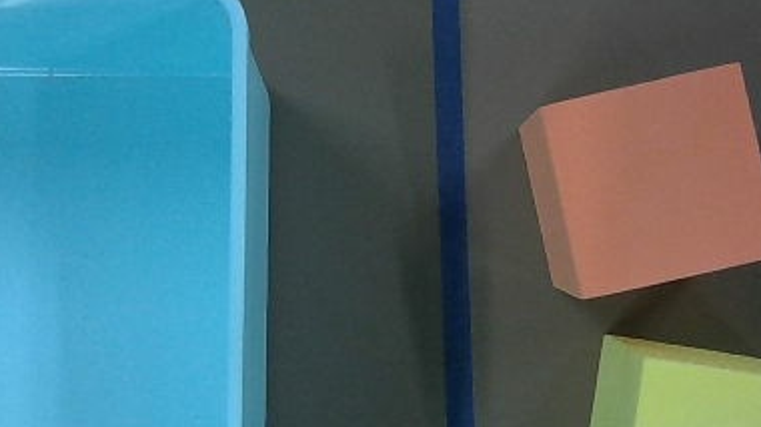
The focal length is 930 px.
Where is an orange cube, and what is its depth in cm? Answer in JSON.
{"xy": [645, 171], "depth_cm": 28.2}
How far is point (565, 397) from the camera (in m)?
0.340
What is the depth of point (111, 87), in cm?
33.5
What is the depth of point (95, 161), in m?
0.335
